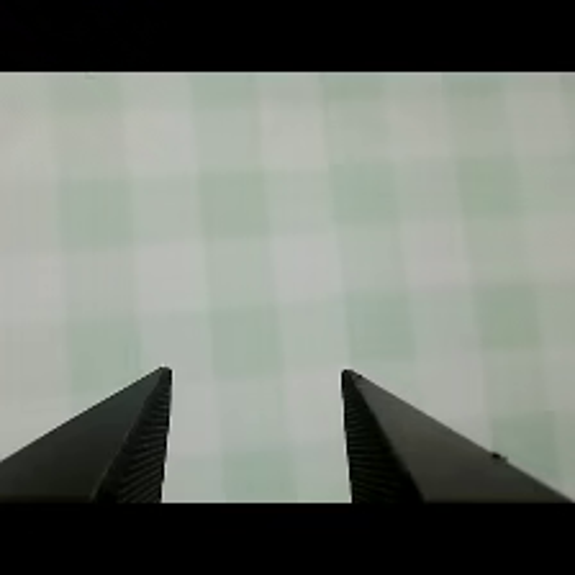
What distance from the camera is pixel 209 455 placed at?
13.28 inches

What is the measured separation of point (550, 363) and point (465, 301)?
0.207 feet

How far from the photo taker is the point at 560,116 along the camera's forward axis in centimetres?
38.9

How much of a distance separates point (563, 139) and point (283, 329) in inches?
8.46

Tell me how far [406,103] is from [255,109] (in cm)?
9.3

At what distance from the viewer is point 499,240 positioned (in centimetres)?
37.4

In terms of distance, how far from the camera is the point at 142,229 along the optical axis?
0.348m

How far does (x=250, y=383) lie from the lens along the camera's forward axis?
1.131 feet

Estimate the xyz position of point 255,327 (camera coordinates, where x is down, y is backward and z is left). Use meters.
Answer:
(0.017, -0.349, 0.007)

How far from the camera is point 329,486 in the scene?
13.50 inches

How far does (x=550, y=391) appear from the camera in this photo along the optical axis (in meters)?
0.365

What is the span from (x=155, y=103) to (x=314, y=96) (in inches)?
3.72

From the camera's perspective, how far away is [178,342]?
34.3cm

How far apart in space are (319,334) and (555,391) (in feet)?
0.479

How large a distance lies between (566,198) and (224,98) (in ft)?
0.717

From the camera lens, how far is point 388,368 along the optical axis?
1.166 ft

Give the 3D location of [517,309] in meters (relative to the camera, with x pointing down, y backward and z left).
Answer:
(0.007, -0.369, -0.149)

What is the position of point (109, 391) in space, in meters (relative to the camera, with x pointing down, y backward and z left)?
(0.051, -0.336, 0.086)
